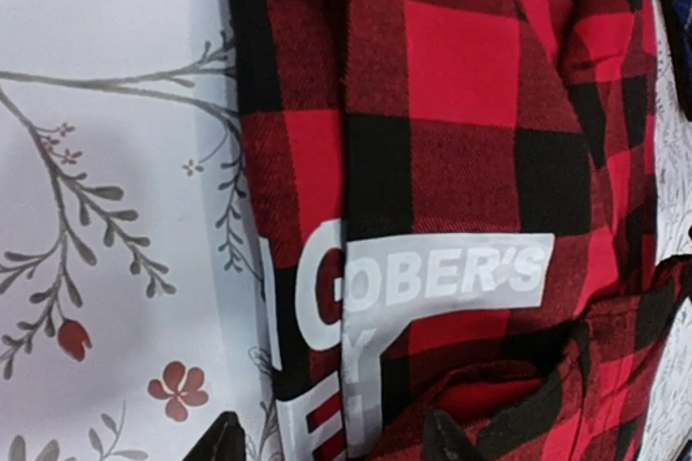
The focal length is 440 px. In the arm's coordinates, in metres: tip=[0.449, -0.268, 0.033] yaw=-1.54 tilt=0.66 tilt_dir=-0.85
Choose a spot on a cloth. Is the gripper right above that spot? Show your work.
Cloth: pixel (448, 85)
Where the gripper would land: (297, 399)
Gap right in the picture ≈ 0.049 m
Gap up in the picture ≈ 0.086 m
Picture right, in the arm's axes = (cos(yaw), sin(yaw)) = (cos(-1.54), sin(-1.54)) = (0.031, -1.000)
Picture up, in the arm's axes = (-sin(yaw), cos(yaw)) = (1.000, 0.031)
Move = gap right * picture right + gap up * picture up = 0.049 * (0.031, -1.000) + 0.086 * (1.000, 0.031) = (0.088, -0.046) m
Target = tip + move = (0.449, -0.268) + (0.088, -0.046) = (0.537, -0.314) m
Distance to move = sqrt(0.088^2 + (-0.046)^2) = 0.099 m
Lined up (within 0.02 m)? 0.099 >= 0.02, so no
